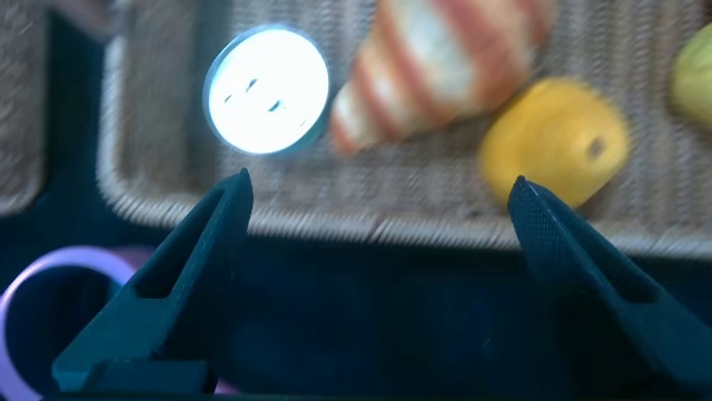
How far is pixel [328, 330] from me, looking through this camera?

237 millimeters

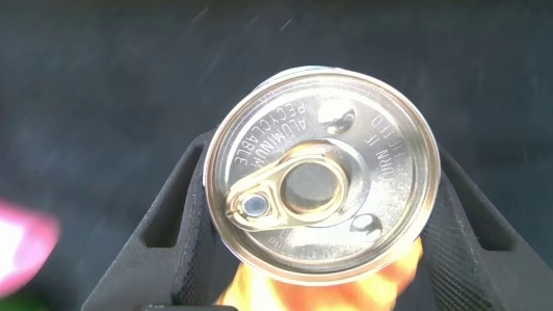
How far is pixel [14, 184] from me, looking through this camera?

184 millimeters

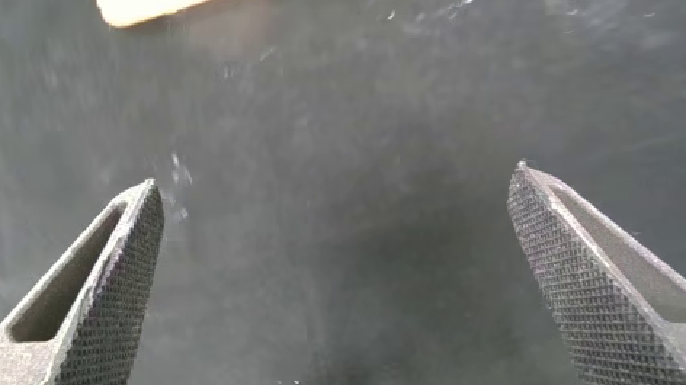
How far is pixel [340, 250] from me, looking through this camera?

374 millimeters

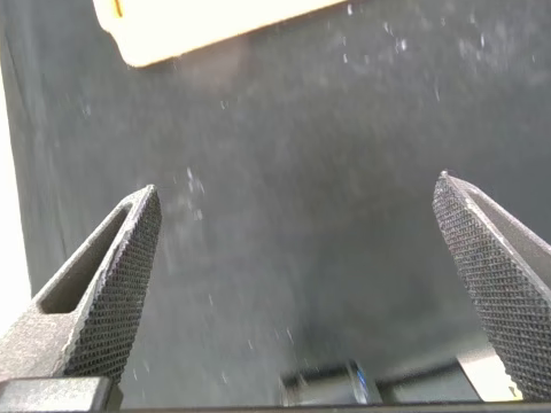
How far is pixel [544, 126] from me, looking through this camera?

447 millimeters

